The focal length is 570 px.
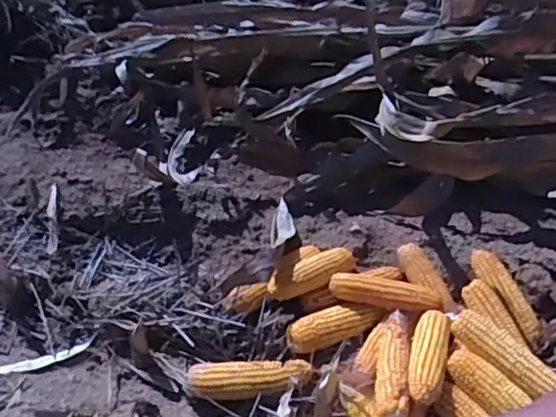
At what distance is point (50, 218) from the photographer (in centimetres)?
110.3

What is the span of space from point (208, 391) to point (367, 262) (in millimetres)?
356

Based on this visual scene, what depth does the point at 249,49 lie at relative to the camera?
4.231 feet

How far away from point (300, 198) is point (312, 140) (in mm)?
191

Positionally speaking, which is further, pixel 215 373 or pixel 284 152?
pixel 284 152

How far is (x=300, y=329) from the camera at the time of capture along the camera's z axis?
0.87 meters

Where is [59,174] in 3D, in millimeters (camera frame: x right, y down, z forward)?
(-465, -72, 1207)

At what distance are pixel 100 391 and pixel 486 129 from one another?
78.3cm

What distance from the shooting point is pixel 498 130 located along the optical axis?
3.302ft

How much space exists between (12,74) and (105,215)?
784mm

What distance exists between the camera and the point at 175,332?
923 millimetres

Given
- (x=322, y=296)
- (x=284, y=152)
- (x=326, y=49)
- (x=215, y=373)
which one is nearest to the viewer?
(x=215, y=373)

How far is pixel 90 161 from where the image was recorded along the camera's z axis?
127.8 cm

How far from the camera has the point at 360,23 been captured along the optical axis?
131.9cm

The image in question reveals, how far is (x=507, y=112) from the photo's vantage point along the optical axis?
3.334 ft

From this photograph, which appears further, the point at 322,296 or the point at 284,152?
the point at 284,152

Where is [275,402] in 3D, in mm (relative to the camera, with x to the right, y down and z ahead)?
(-3, 278, 812)

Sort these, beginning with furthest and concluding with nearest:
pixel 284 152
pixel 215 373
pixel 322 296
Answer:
pixel 284 152 → pixel 322 296 → pixel 215 373

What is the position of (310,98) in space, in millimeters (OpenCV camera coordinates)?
(63, -216, 1110)

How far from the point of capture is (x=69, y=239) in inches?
44.09

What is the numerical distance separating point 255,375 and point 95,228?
488mm

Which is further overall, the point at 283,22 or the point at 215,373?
the point at 283,22

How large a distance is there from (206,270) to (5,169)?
1.874ft
